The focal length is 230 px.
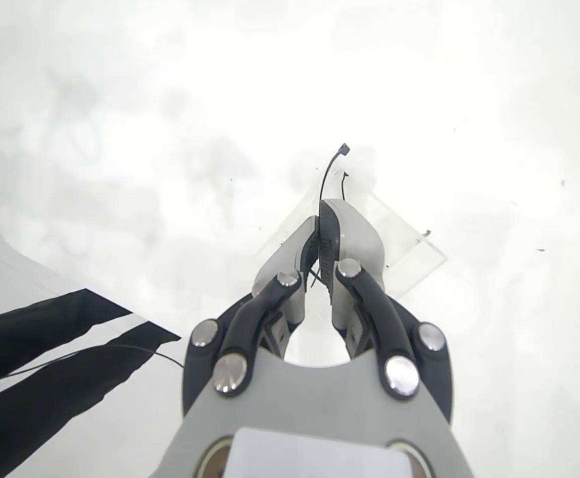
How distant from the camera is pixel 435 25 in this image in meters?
0.120

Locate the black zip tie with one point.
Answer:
(344,149)

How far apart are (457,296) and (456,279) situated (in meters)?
0.014

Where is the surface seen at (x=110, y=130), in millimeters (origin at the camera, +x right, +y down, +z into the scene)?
(-171, -107, 231)

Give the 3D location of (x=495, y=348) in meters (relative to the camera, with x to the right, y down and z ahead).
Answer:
(0.165, 0.087, 0.172)

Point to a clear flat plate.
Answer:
[409, 248]

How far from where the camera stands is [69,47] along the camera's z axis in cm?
21.7

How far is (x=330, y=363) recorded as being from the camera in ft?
0.753

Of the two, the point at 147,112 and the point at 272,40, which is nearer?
the point at 272,40

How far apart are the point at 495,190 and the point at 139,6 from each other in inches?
12.42

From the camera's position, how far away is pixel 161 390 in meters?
1.557

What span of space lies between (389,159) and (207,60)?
0.548 ft

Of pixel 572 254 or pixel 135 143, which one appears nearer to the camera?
pixel 572 254

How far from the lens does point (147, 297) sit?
0.285m

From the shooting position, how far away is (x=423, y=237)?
0.538 ft

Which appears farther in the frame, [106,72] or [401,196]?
[106,72]

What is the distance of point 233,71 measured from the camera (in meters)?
0.174

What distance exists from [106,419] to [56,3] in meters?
2.310

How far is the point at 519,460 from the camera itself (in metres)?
0.194
